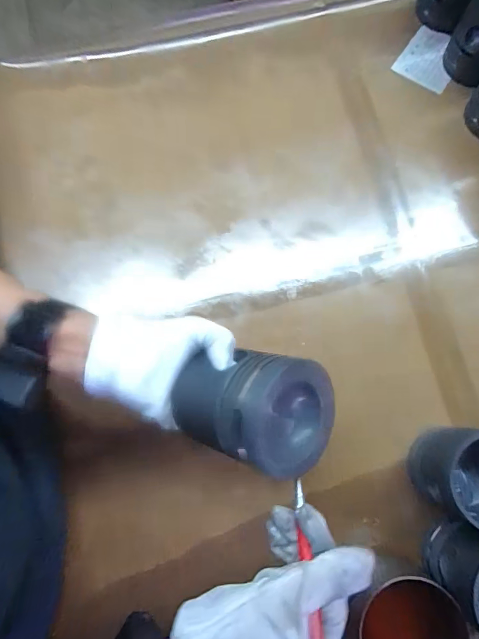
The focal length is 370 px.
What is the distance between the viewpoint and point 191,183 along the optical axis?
548 mm

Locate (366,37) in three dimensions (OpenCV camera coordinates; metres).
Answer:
(0.207, -0.451, 0.605)

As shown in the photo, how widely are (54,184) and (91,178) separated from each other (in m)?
0.053

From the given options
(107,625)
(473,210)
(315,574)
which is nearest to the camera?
(315,574)

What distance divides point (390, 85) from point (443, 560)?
66.1 centimetres

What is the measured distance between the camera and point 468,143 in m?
0.543

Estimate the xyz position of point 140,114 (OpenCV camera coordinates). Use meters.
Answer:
(-0.147, -0.309, 0.590)

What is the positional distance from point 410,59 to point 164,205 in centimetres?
44.5

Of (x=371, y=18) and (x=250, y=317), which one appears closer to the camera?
(x=250, y=317)

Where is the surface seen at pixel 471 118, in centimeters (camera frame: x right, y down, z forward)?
(34.1, -29.2, 53.8)

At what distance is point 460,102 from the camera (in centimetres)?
56.4

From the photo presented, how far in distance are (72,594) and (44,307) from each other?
0.325m

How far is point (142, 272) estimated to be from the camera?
20.53 inches

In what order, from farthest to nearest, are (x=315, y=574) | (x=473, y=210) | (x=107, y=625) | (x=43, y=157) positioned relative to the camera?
(x=43, y=157) > (x=473, y=210) > (x=107, y=625) > (x=315, y=574)

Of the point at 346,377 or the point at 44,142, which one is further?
the point at 44,142

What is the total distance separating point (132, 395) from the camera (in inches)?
12.41

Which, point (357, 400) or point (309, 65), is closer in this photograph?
point (357, 400)

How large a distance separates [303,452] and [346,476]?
0.634 ft

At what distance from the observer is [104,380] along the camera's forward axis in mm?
316

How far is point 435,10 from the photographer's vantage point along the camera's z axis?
582 mm

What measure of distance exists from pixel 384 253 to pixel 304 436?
0.312 metres

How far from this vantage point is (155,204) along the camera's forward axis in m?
0.546

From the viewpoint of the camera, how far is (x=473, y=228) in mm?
502
